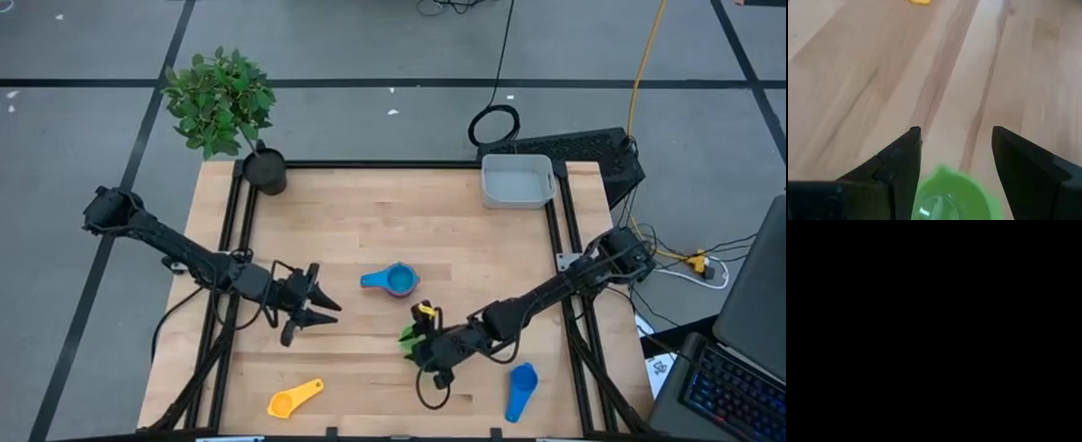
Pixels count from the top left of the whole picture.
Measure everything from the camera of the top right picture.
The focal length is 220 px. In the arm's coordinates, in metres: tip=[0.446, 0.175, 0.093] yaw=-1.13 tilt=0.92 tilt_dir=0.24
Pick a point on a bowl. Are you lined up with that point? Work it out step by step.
Bowl: pixel (947, 196)
Going straight down, the gripper lands at: (916, 175)
Error right in the image: about 0.025 m
Error up in the image: about -0.016 m
Image right, in the arm's axes = (cos(yaw), sin(yaw)) = (cos(-1.13), sin(-1.13)) = (0.427, -0.904)
Image up, in the arm's axes = (-sin(yaw), cos(yaw)) = (0.904, 0.427)
Move = error right * image right + error up * image up = 0.025 * (0.427, -0.904) + (-0.016) * (0.904, 0.427) = (-0.004, -0.029) m
New position = tip + move = (0.446, 0.175) + (-0.004, -0.029) = (0.442, 0.146) m
Length of the move = sqrt((-0.004)^2 + (-0.029)^2) = 0.029 m
Lined up (within 0.02 m)? 0.029 >= 0.02, so no
